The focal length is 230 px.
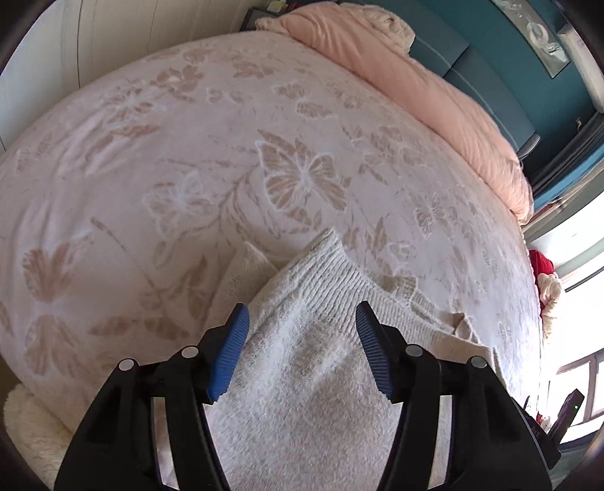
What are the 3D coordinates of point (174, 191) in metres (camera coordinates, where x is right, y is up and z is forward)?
(-0.117, 0.050, 0.189)

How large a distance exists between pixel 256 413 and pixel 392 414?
0.119 metres

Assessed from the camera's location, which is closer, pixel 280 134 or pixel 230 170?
pixel 230 170

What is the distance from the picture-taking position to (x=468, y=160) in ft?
2.614

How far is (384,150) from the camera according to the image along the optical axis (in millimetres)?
414

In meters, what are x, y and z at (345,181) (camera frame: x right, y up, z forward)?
(0.061, 0.088, 0.308)

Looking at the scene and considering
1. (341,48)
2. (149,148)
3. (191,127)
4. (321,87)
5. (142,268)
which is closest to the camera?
(142,268)

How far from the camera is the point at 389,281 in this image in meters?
0.240

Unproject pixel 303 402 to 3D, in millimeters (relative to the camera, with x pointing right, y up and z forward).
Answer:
(1, -109, 136)

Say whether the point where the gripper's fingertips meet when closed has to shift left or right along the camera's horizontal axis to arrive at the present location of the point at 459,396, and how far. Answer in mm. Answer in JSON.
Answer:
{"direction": "right", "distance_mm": 54}

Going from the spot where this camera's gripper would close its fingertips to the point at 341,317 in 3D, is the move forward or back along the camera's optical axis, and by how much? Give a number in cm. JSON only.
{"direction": "forward", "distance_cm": 4.7}

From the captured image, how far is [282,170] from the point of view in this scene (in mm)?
262

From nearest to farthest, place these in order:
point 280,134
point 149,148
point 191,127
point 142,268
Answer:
point 142,268 < point 149,148 < point 191,127 < point 280,134

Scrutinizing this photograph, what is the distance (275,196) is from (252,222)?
4.3cm

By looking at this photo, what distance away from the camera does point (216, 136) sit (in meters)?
0.239

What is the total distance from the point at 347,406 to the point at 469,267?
397mm

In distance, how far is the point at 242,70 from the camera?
0.335m

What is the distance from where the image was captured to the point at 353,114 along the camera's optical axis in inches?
16.98

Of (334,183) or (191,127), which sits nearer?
(191,127)

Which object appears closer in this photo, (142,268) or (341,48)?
(142,268)

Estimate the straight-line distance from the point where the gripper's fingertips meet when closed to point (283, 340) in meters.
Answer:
0.034

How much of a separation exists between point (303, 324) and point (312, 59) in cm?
69.9

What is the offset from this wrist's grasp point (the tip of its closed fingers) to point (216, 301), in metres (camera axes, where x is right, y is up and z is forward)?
(-0.058, -0.004, 0.021)

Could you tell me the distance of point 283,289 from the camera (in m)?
0.157

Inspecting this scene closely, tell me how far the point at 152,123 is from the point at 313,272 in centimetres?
24.9

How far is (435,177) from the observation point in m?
0.487

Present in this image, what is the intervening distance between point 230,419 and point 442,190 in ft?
1.909
